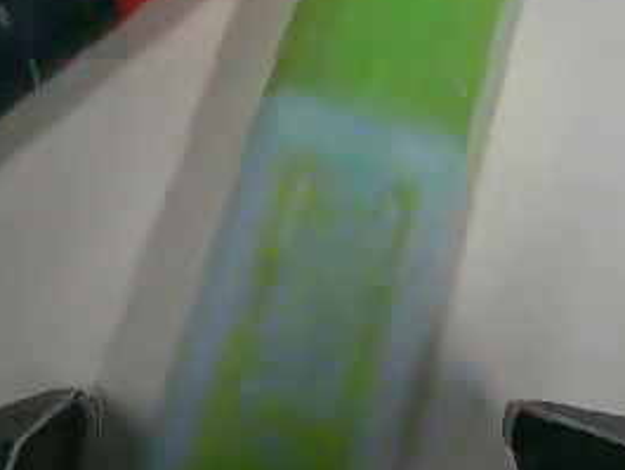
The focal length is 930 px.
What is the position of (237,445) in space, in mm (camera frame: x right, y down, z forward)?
(-8, 22, 96)

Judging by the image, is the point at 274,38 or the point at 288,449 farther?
the point at 274,38

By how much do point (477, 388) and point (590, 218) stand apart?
28 mm

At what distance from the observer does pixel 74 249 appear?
112 millimetres

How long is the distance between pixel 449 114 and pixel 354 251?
2.2 centimetres

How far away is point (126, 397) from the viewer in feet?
0.34

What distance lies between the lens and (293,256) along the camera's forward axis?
0.342 ft

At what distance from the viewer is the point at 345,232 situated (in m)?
0.11

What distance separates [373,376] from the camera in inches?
4.01

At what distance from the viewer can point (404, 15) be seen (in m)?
0.12

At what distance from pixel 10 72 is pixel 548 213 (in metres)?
0.07

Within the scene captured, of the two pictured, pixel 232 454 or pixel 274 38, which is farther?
pixel 274 38

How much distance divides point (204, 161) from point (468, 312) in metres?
0.04

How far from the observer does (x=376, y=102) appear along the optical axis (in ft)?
0.37

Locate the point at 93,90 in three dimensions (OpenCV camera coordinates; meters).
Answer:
(-0.029, -0.019, 0.121)

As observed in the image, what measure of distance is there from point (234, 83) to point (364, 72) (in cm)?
2.0

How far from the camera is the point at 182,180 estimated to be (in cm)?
11.8

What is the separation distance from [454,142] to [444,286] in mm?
17

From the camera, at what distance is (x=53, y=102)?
0.12m

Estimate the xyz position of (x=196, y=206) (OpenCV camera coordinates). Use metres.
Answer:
(-0.014, -0.003, 0.116)
